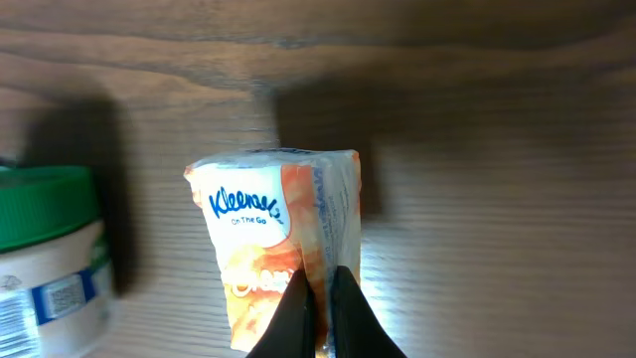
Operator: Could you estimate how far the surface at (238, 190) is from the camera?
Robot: The camera is 97 millimeters from the surface at (238, 190).
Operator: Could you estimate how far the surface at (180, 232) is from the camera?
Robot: The camera is 168 millimeters from the surface at (180, 232).
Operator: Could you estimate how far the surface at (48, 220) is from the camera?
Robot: The camera is 131 millimeters from the surface at (48, 220).
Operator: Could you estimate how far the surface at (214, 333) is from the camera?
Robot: The camera is 179 millimeters from the surface at (214, 333).
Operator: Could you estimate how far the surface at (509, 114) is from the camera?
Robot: The camera is 128 millimeters from the surface at (509, 114).
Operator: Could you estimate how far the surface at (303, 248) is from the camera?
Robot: The camera is 89 millimeters from the surface at (303, 248).
